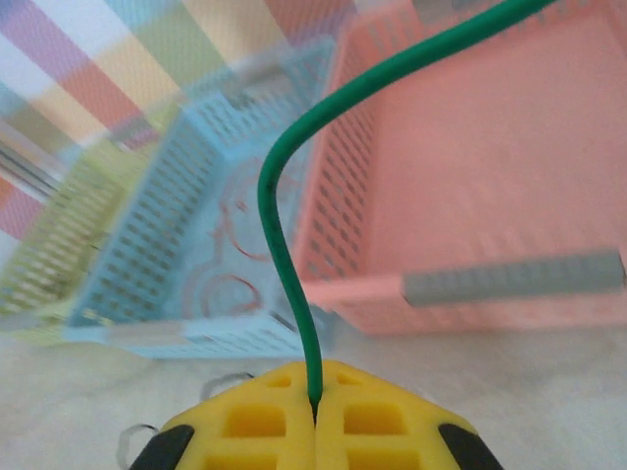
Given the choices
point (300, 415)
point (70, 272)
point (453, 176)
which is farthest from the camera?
point (70, 272)

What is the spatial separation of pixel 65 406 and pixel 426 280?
1.306 feet

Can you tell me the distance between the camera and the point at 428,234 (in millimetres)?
282

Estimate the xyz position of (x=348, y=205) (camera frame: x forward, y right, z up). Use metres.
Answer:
(0.287, 0.025, 0.021)

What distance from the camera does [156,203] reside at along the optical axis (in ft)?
1.32

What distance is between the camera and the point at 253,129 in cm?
46.0

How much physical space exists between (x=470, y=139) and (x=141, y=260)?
0.32 meters

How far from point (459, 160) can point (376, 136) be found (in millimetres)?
88

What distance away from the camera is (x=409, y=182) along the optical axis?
31.9 centimetres

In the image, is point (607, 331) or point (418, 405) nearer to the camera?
point (418, 405)

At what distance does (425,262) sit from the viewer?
10.62 inches

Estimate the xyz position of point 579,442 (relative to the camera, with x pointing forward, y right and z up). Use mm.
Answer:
(179, 122, -96)

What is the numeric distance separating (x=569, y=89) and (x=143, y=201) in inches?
15.12

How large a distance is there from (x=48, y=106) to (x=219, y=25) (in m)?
0.35

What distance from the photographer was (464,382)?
8.52 inches

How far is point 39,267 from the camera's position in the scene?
486mm

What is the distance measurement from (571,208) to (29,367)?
0.58 m

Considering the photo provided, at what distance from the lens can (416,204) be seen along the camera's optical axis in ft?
0.99

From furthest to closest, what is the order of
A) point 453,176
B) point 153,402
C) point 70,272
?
point 70,272, point 153,402, point 453,176

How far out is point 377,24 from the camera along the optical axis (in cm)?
35.3

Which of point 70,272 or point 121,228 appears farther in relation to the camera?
point 70,272

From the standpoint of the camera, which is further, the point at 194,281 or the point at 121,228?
the point at 194,281

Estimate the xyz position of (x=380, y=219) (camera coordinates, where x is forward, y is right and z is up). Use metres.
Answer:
(0.312, 0.054, 0.012)
